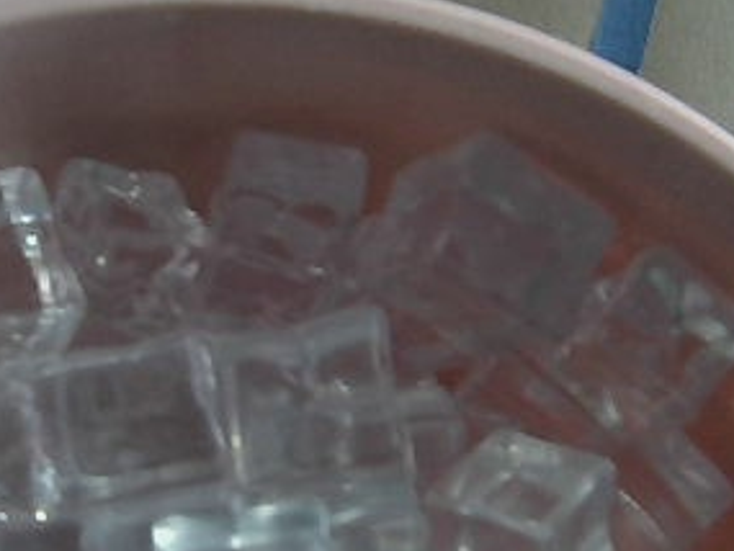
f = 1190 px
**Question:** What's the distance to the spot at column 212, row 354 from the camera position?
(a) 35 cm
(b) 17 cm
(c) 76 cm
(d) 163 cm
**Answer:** b

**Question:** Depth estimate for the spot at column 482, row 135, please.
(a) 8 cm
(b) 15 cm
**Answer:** b

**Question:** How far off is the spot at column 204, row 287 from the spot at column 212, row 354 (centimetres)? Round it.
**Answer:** 1 cm

